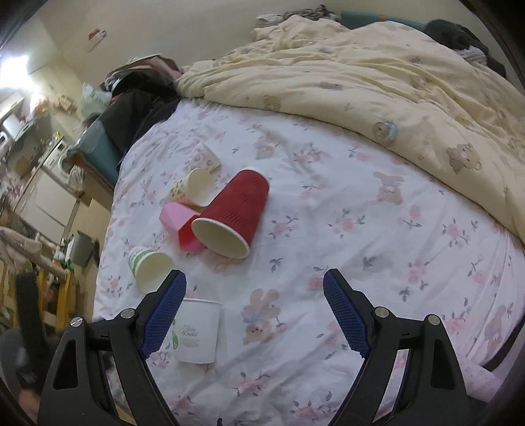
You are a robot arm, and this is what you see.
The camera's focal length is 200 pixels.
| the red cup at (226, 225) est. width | 7.2 cm. |
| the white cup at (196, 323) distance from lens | 21.0 cm. |
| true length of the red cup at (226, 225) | 13.2 cm. |
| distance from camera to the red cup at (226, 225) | 23.9 cm. |
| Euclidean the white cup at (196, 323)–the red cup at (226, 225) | 12.5 cm. |
